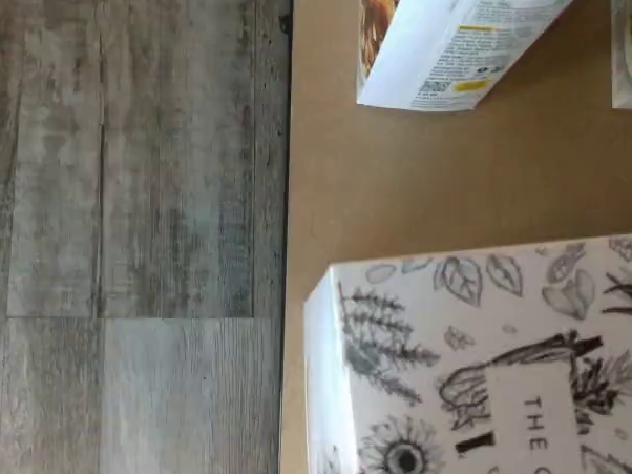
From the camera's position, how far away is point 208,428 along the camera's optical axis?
1.161 feet

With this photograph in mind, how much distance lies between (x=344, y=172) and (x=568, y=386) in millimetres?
205

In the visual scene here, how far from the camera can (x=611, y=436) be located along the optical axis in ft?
0.352

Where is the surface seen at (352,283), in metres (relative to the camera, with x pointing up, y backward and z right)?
(-0.008, -0.113, 0.007)

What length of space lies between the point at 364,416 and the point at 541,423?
0.030 meters

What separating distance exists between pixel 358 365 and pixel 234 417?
0.263m

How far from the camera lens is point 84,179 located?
37.0cm

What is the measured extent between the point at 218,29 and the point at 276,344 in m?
0.192

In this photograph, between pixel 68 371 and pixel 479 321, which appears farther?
pixel 68 371

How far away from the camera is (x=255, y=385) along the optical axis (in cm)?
35.9

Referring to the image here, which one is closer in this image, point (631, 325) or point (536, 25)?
point (631, 325)

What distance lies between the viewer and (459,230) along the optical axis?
11.88 inches

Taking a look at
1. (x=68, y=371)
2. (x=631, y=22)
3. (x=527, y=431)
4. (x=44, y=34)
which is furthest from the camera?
(x=44, y=34)

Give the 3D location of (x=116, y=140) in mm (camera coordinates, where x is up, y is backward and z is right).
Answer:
(56, -374, -117)

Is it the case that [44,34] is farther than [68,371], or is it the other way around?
[44,34]

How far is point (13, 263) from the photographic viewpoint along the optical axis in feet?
1.179

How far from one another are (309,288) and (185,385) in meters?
0.111

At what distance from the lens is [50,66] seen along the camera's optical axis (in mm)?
378

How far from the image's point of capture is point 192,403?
1.165ft

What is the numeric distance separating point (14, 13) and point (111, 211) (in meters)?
0.132

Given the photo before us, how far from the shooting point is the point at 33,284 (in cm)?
35.8

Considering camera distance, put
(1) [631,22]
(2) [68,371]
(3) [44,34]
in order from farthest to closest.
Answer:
(3) [44,34]
(2) [68,371]
(1) [631,22]

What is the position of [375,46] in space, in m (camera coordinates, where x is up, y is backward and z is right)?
(0.075, -0.253, 0.024)
